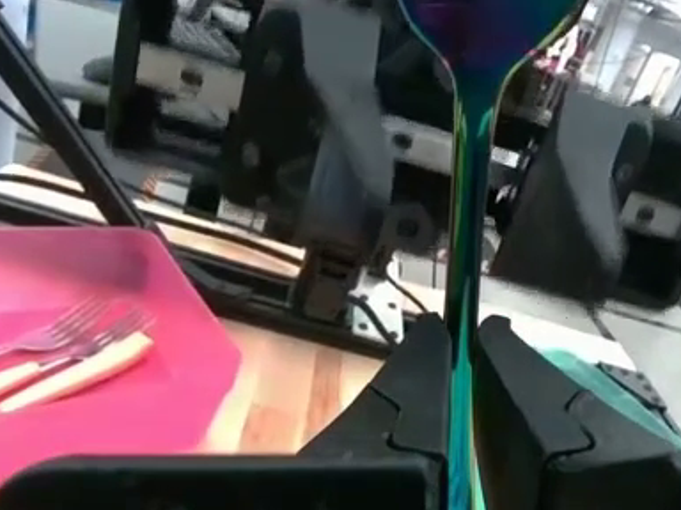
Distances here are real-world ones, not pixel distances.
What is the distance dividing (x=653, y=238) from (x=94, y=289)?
1.437 feet

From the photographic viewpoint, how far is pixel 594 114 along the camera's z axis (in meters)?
0.148

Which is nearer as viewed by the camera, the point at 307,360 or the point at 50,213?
the point at 307,360

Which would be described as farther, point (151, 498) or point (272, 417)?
point (272, 417)

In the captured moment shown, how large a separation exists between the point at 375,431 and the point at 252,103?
11.2 centimetres

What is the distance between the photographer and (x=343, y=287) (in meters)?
0.531

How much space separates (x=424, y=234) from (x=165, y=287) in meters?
0.331

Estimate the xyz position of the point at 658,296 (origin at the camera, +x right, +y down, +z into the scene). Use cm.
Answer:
(10.7, 1.4, 18.4)

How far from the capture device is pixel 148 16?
0.163 meters

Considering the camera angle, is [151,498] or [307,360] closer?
[151,498]

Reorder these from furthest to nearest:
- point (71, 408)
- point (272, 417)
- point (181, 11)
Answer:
point (272, 417), point (71, 408), point (181, 11)

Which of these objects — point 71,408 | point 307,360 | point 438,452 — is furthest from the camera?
point 307,360

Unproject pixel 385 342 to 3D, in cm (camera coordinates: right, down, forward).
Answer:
(4.4, 8.3, 54.9)

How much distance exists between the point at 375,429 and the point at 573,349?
673mm

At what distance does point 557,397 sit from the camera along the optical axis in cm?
6.9

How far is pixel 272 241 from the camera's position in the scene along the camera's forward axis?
0.679m

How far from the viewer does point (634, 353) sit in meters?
2.803

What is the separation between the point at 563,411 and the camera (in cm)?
6.6

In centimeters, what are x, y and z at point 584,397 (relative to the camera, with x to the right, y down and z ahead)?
(3.0, 1.8, 6.9)

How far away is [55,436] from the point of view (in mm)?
325

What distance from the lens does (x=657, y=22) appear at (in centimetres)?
461.7

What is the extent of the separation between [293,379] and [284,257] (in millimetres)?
191

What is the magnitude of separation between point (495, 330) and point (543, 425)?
0.032 meters
